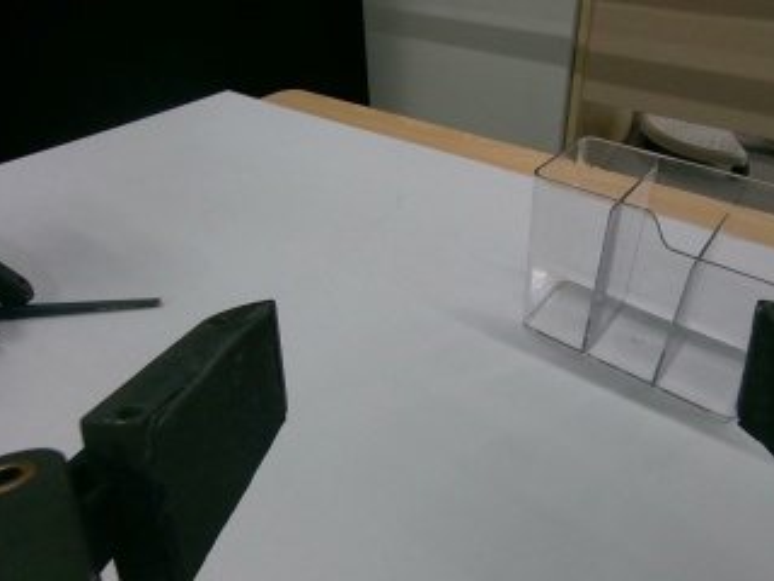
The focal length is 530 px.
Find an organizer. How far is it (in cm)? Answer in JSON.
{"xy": [683, 255], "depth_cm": 23.0}
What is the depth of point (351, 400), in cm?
27.2
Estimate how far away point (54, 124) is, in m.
1.073
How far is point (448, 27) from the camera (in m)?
1.553
